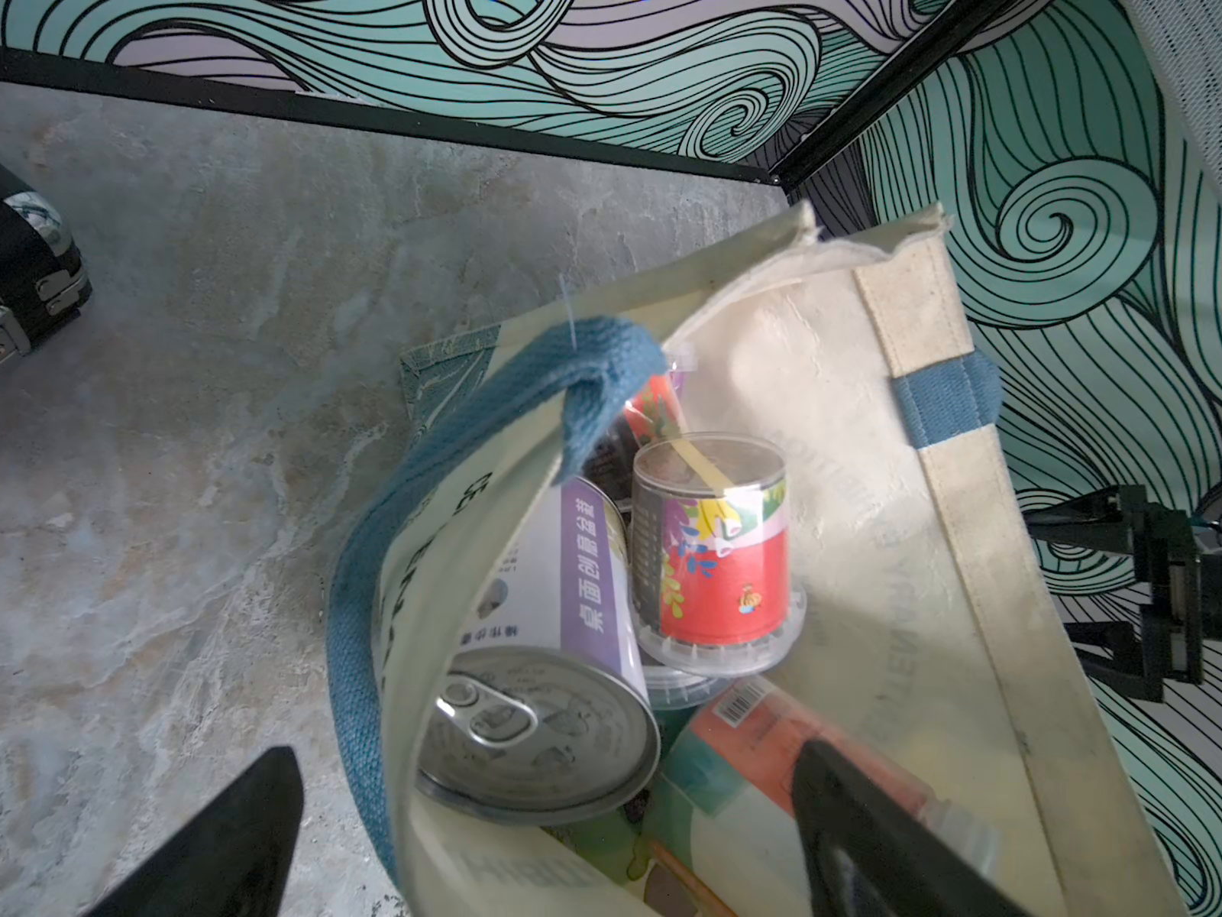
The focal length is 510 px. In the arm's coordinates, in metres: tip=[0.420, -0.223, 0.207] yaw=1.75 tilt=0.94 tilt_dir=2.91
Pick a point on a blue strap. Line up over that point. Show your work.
Blue strap: at (950, 396)
Where the gripper would land: (358, 709)
Error right in the picture ~ 0.248 m
Error up in the picture ~ 0.142 m
Picture right, in the arm's axes = (cos(yaw), sin(yaw)) = (cos(1.75), sin(1.75)) = (-0.178, 0.984)
Picture up, in the arm's axes = (-sin(yaw), cos(yaw)) = (-0.984, -0.178)
Move = error right * picture right + error up * picture up = 0.248 * (-0.178, 0.984) + 0.142 * (-0.984, -0.178) = (-0.184, 0.219) m
Goal = tip + move = (0.420, -0.223) + (-0.184, 0.219) = (0.236, -0.004) m
Length of the move = sqrt((-0.184)**2 + 0.219**2) = 0.286 m
Lined up before the move (within 0.02 m)? 0.286 >= 0.02, so no
